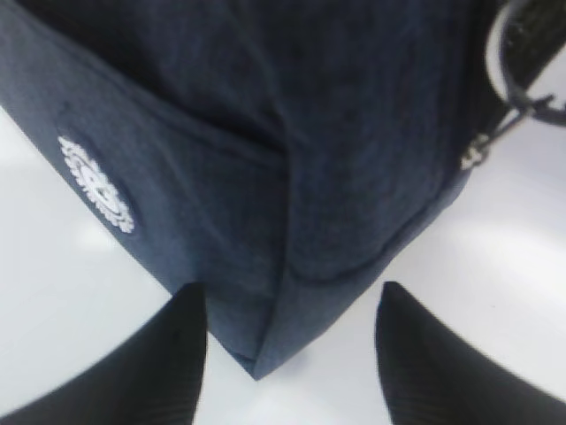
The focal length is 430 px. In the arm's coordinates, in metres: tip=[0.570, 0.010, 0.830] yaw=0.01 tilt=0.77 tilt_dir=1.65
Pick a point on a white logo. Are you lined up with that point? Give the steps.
White logo: pixel (103, 201)
Spot straight below the gripper: (301, 347)
Offset right in the image ≈ -0.059 m
Offset up in the image ≈ 0.038 m
Image right, in the arm's axes = (cos(yaw), sin(yaw)) = (cos(0.01), sin(0.01)) = (1.000, 0.010)
Image up, in the arm's axes = (-sin(yaw), cos(yaw)) = (-0.010, 1.000)
Move = offset right × image right + offset up × image up = -0.059 × (1.000, 0.010) + 0.038 × (-0.010, 1.000) = (-0.059, 0.037) m
Goal = tip + move = (0.570, 0.010) + (-0.059, 0.037) = (0.511, 0.047) m
Length of the move = √((-0.059)² + 0.037²) = 0.070 m
Lined up (within 0.02 m)? 0.070 ≥ 0.02, so no
